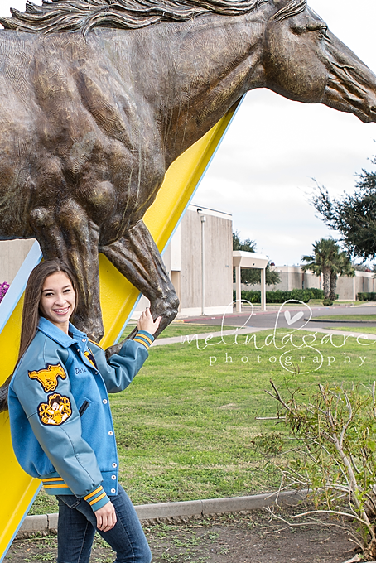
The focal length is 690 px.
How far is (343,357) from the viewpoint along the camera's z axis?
15414mm

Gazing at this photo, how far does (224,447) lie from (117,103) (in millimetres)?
5871

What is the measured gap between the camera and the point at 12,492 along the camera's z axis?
267 cm

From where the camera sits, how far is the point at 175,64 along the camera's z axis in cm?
252

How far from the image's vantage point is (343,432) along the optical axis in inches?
186

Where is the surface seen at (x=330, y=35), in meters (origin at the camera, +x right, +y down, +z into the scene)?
(0.55, -0.96, 2.78)

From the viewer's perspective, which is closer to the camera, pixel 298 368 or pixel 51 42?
pixel 51 42

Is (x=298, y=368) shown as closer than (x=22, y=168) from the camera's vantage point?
No

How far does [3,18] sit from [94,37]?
0.31 m

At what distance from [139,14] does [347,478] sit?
3352mm

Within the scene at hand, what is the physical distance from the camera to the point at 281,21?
2676mm

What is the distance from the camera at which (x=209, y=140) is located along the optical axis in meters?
2.99

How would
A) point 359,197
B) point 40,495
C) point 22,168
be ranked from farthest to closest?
point 359,197, point 40,495, point 22,168

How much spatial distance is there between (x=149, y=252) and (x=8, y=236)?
1.89 ft

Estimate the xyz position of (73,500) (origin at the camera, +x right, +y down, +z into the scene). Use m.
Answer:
(-0.39, 0.75, 2.32)

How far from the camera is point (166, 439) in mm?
7966

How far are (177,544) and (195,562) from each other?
1.24 ft

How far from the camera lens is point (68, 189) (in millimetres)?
2256

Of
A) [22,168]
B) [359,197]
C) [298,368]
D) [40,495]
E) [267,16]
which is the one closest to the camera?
[22,168]

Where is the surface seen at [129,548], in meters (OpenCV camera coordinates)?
(-0.21, 0.95, 2.41)

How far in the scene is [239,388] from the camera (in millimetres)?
11680

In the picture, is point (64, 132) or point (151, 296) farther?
point (151, 296)

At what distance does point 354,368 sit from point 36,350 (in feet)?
39.6
